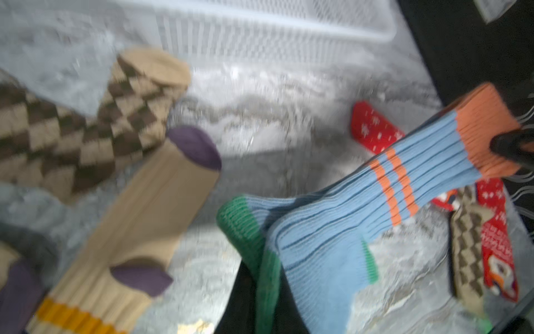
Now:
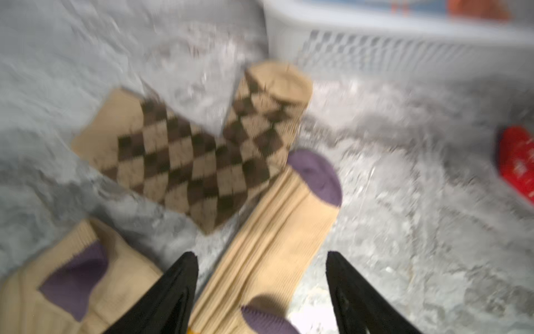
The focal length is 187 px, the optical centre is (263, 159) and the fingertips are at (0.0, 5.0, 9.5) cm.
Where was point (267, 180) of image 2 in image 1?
[139, 150]
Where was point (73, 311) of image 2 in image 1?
out of view
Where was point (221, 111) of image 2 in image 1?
[97, 94]
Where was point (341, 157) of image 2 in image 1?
[223, 131]
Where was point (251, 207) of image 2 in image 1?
[129, 179]
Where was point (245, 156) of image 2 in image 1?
[116, 131]
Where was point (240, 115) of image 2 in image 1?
[115, 97]
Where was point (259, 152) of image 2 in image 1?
[131, 127]
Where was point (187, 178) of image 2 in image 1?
[46, 154]
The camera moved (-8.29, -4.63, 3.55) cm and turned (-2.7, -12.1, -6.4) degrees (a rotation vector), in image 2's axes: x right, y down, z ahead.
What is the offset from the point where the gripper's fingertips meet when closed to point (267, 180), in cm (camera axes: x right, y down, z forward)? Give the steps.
In image 1: (139, 150)
Lens distortion: small
Corrected for the turn = (139, 150) rotated by (2.7, 12.1, 6.4) degrees = (191, 132)
Parallax in x = 191 − 267 = -76 px
Pixels from centre = 191 − 263 = -72 px
Depth = (focal length × move right − pixels from centre × move ahead) ÷ parallax = (187 × (-8.29) − (-72) × 3.55) ÷ (-76) = (-1550.23 − (-255.6)) ÷ (-76) = -1294.63 ÷ (-76) = 17.0 cm
Right of the camera = (x − centre x) × depth ÷ focal length = (267 − 263) × 17.0 ÷ 187 = 0.4 cm
Down from the camera = (y − centre y) × depth ÷ focal length = (180 − 159) × 17.0 ÷ 187 = 1.9 cm
From the fingertips = (right, down, depth) − fingertips = (0.4, 1.9, 17.0) − (0.0, 5.0, 9.5) = (0.4, -3.1, 7.5) cm
Between the fingers? no
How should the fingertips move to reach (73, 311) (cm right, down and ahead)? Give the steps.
In image 1: out of view, so can't triangulate
Estimated depth ≈ 13.1 cm
Right of the camera ≈ -13.4 cm
Down from the camera ≈ 10.0 cm
From the fingertips = (right, down, depth) − fingertips = (-13.4, 10.0, 13.1) − (0.0, 5.0, 9.5) = (-13.4, 5.0, 3.6) cm
Between the fingers? no
